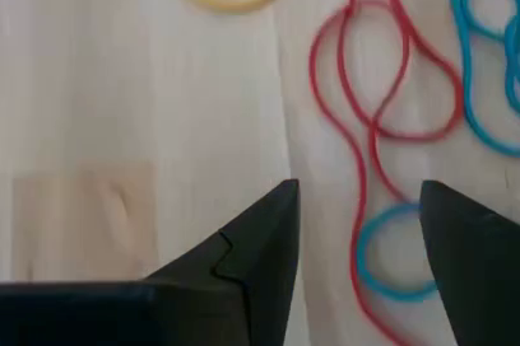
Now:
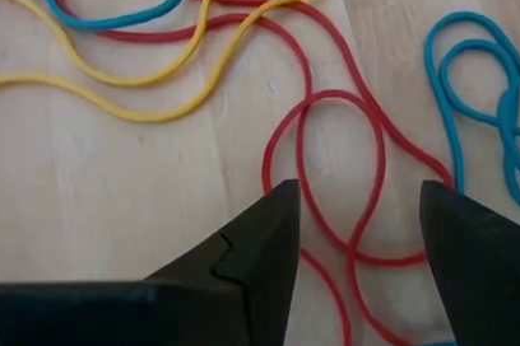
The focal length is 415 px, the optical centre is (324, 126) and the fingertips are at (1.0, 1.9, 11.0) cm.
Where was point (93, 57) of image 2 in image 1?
out of view
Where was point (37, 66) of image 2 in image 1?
out of view
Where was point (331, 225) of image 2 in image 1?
[360, 102]
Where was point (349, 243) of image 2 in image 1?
[373, 117]
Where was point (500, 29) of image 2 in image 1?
out of view
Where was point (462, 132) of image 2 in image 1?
[473, 46]
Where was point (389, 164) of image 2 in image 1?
[411, 62]
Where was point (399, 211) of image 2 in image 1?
[415, 99]
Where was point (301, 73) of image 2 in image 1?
out of view
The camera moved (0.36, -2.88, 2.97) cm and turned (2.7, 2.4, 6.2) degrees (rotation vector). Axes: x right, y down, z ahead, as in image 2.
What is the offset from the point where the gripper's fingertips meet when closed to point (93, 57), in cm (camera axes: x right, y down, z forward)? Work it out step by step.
In image 1: out of view, so can't triangulate
Depth by eye ~ 11.6 cm
Right of the camera = (x - centre x) * depth / focal length = (93 - 324) * 11.6 / 415 = -6.5 cm
Down from the camera = (y - centre y) * depth / focal length = (57 - 126) * 11.6 / 415 = -1.9 cm
Offset = (right, down, depth) - fingertips = (-6.5, -1.9, 11.6) - (1.0, 1.9, 11.0) = (-7.5, -3.8, 0.6) cm
Between the fingers? no
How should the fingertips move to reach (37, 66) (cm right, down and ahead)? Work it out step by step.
In image 1: out of view, so can't triangulate
Depth by eye ~ 11.4 cm
Right of the camera = (x - centre x) * depth / focal length = (37 - 324) * 11.4 / 415 = -7.9 cm
Down from the camera = (y - centre y) * depth / focal length = (66 - 126) * 11.4 / 415 = -1.6 cm
Offset = (right, down, depth) - fingertips = (-7.9, -1.6, 11.4) - (1.0, 1.9, 11.0) = (-8.9, -3.5, 0.4) cm
Between the fingers? no
